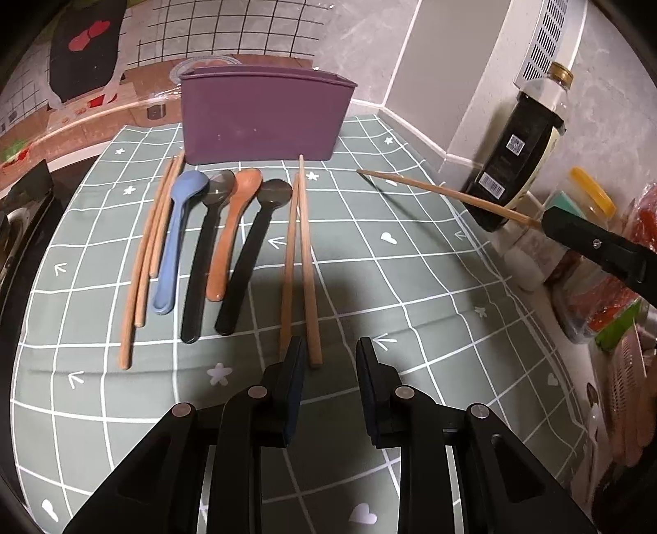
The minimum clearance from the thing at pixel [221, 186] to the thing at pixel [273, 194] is 10 millimeters.
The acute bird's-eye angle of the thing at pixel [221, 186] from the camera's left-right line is 84°.
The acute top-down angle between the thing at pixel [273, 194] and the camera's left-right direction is 82°.
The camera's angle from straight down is 43°.
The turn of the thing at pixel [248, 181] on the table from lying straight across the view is 84°.
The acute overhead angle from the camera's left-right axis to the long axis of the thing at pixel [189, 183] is 82°.
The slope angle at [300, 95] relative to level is 88°.
